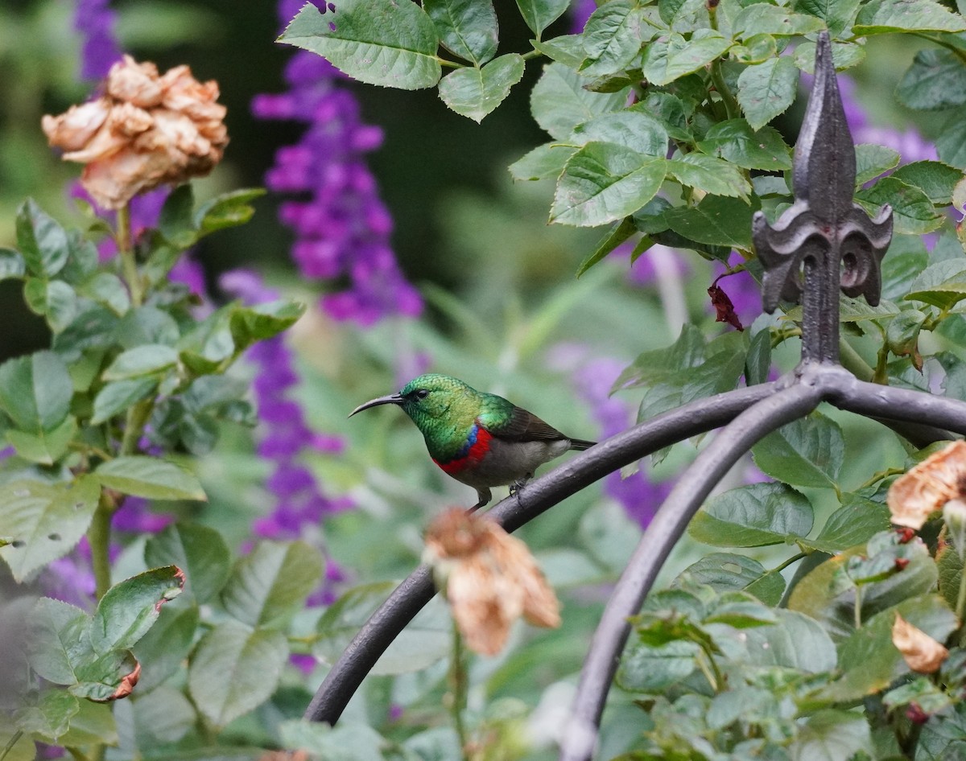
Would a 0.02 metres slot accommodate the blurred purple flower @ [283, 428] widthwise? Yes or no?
no
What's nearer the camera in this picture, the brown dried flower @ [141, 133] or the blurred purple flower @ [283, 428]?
the brown dried flower
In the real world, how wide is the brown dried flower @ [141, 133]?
0.077 metres
